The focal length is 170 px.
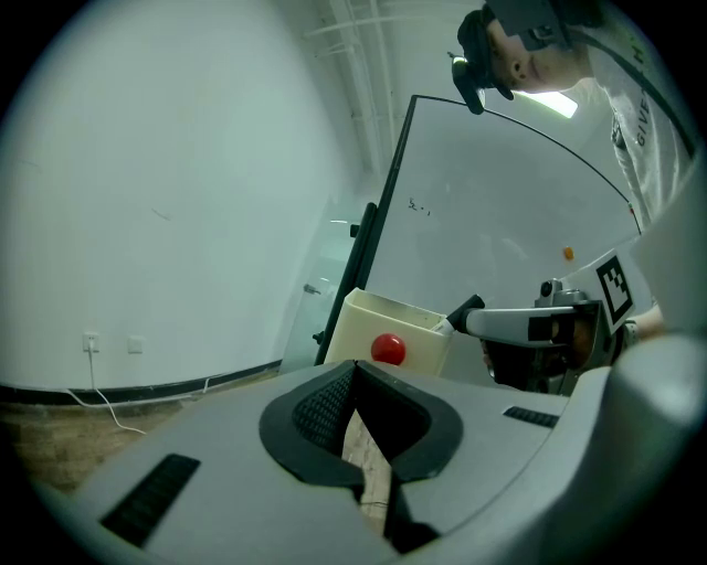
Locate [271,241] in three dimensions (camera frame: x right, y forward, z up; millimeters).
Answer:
(-706, 1331, 345)

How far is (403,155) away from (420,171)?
67mm

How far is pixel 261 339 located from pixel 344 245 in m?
1.422

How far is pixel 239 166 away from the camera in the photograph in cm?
85.6

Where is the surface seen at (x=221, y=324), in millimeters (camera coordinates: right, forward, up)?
(-991, 1043, -331)

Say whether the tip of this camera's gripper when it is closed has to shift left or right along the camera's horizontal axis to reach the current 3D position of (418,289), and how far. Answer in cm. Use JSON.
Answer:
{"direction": "right", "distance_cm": 9.8}

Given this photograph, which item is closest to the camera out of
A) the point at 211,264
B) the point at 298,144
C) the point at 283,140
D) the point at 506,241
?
the point at 506,241

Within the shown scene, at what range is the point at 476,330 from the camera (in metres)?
0.126

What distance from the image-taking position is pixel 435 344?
14.3cm

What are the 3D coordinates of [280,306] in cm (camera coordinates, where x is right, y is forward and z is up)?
(-75.2, 162.0, -25.9)

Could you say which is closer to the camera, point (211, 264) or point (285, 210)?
point (211, 264)

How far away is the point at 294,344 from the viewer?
1758 mm

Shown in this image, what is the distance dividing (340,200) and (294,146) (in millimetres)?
1046

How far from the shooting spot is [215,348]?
1019 mm

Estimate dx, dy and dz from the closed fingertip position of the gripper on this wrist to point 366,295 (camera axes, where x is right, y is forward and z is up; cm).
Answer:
(0.9, 10.9, 3.5)

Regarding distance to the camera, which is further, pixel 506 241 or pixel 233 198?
pixel 233 198

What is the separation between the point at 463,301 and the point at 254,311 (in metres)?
1.520

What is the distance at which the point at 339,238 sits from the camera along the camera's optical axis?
2.093 metres

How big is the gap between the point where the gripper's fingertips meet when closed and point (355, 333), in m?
0.049

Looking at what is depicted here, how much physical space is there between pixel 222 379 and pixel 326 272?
59.16 inches

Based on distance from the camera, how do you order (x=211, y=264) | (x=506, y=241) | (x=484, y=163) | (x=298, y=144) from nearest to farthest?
(x=506, y=241)
(x=484, y=163)
(x=211, y=264)
(x=298, y=144)

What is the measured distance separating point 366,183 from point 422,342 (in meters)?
3.001

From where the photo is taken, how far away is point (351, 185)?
2361 millimetres

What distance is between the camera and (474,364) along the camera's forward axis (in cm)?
21.0

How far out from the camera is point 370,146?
2187 millimetres

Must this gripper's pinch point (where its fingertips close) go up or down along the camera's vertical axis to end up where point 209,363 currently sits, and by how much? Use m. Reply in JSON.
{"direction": "down", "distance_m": 0.586}

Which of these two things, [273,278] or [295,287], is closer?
[273,278]
